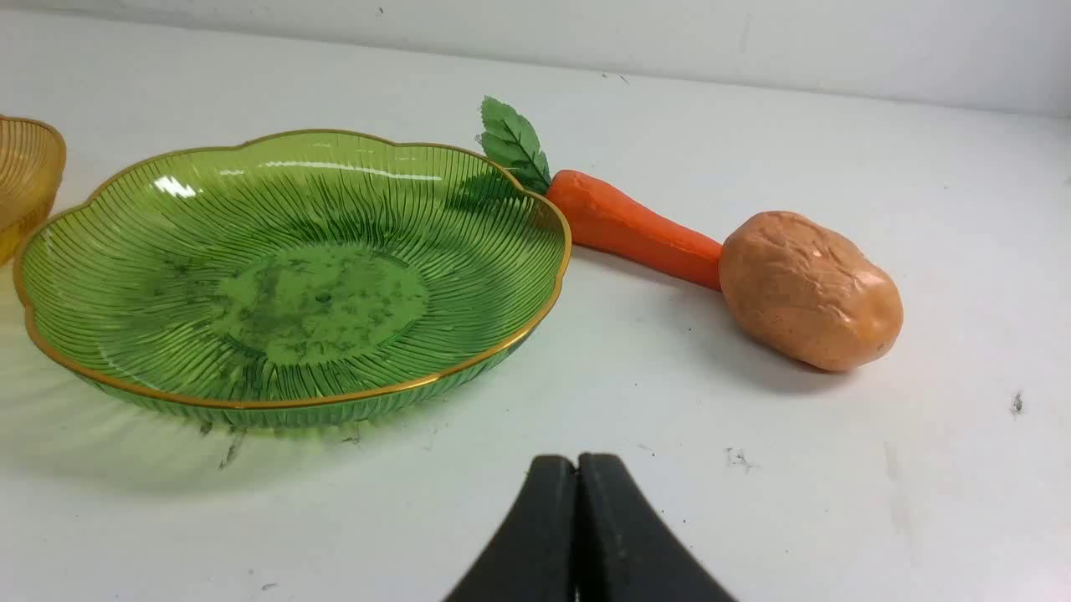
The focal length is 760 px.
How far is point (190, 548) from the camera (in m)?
0.274
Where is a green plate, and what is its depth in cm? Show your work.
Location: (101, 275)
Edge pixels: (26, 327), (570, 235)
Span in the image = sqrt((570 - 26)^2 + (327 - 235)^2) = 552 px
Physical span ≈ 24.3 cm
Distance = focal length * physical span / span in the image = 760 * 24.3 / 552 = 33.5 cm
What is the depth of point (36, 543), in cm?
26.9
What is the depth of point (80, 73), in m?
0.631
